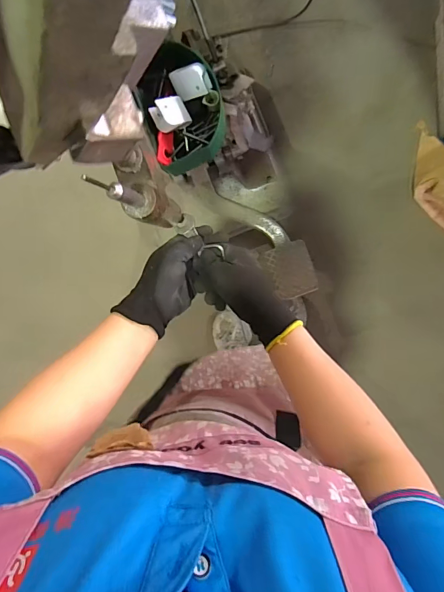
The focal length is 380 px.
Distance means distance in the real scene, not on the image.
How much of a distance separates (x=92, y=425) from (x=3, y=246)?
71.50 inches

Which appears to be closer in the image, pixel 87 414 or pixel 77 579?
pixel 77 579

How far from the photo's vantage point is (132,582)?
0.636ft

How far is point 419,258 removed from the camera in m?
1.351

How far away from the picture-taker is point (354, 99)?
4.109 feet

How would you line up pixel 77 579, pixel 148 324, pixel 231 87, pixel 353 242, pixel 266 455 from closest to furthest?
1. pixel 77 579
2. pixel 266 455
3. pixel 148 324
4. pixel 231 87
5. pixel 353 242

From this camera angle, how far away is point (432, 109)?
1211mm

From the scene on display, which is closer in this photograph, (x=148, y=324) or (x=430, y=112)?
(x=148, y=324)

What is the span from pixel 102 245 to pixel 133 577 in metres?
1.950

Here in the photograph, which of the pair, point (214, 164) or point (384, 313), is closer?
point (214, 164)

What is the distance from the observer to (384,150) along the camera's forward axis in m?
1.184

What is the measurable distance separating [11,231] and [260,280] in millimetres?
1848

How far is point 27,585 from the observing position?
186mm

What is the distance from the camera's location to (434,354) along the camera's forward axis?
148.8 cm

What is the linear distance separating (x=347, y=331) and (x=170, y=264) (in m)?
1.307

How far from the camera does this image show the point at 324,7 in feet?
3.871

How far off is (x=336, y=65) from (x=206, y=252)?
3.677ft

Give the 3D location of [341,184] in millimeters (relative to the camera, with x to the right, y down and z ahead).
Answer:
(417, -394, 1305)

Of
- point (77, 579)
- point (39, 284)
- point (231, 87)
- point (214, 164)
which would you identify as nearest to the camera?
point (77, 579)

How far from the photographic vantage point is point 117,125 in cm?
12.3

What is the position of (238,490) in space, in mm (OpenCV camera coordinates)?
(10, 116, 240)

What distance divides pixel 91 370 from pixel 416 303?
4.509ft

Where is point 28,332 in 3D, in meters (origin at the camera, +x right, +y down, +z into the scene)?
(-1.015, 0.181, 2.019)
